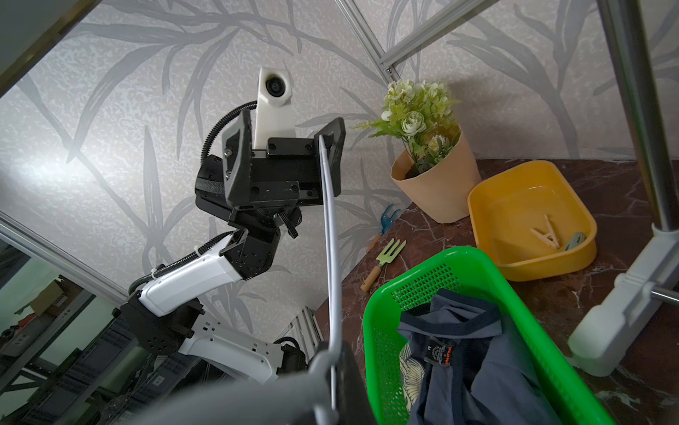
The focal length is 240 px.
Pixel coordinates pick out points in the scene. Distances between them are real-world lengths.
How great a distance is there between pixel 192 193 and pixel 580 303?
0.867 metres

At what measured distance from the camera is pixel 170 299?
383 millimetres

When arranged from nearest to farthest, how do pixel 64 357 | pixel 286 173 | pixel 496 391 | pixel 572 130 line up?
pixel 286 173, pixel 496 391, pixel 572 130, pixel 64 357

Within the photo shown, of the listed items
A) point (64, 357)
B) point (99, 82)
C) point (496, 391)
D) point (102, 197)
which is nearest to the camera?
point (496, 391)

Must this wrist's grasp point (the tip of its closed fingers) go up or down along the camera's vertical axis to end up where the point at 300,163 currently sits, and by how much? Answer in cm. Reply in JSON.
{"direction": "up", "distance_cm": 10.2}

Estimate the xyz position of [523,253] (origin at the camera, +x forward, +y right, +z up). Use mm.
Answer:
(459, 370, -71)

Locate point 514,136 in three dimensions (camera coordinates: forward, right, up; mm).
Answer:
(621, 478, 187)

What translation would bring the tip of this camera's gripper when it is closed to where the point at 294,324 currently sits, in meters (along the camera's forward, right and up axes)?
(0.752, -0.133, -0.314)

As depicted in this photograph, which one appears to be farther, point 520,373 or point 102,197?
point 102,197

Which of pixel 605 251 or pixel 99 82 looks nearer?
pixel 605 251

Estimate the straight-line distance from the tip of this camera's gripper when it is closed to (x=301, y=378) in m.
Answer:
0.025

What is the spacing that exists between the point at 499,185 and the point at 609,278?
0.256 meters

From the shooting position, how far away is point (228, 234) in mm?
383

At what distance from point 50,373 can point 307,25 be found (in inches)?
112.12

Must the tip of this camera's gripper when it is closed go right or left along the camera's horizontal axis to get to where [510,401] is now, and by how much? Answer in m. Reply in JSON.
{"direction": "right", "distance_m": 0.207}

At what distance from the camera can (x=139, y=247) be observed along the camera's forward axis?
2.232 feet

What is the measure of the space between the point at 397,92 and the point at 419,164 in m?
0.173

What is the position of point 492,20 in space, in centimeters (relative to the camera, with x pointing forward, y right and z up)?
(47.7, 32.2, 36.1)

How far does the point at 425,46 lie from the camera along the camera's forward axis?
0.625 meters

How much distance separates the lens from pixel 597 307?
0.310 m

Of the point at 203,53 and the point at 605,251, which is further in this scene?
the point at 203,53

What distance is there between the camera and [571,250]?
354 mm

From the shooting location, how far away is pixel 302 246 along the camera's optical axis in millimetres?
828

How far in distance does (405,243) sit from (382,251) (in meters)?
0.077

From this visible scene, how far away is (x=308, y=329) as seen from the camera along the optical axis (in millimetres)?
774

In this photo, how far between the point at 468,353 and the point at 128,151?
34.06 inches

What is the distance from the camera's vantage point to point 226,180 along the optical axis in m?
0.215
